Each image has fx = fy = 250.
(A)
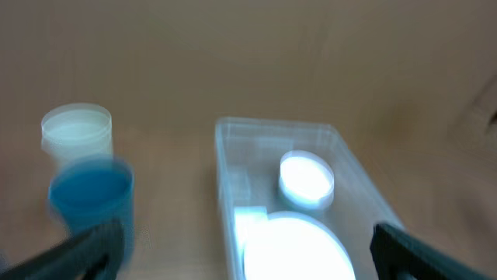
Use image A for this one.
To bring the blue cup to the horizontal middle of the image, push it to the right.
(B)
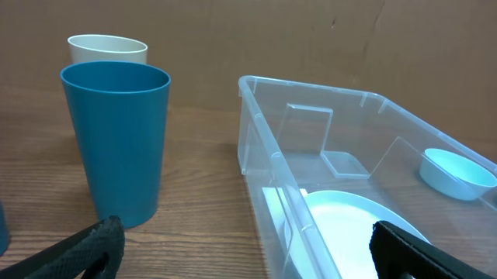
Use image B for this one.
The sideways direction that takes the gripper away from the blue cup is right.
